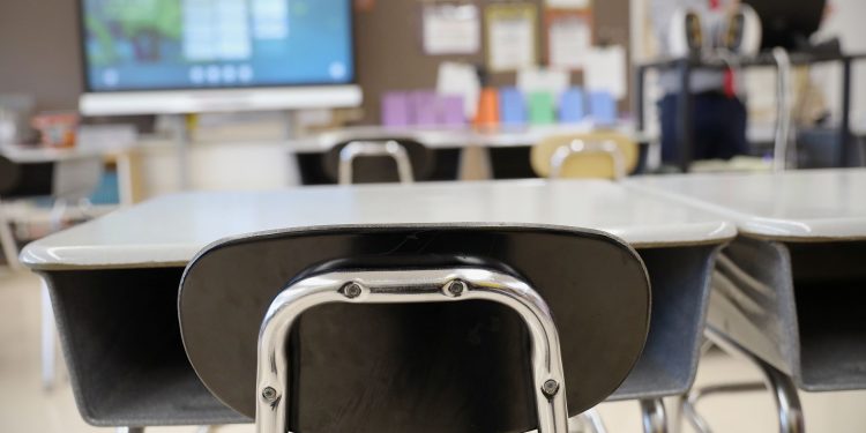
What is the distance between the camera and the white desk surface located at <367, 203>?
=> 110.6 cm.
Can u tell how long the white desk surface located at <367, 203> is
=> 60.0 cm.
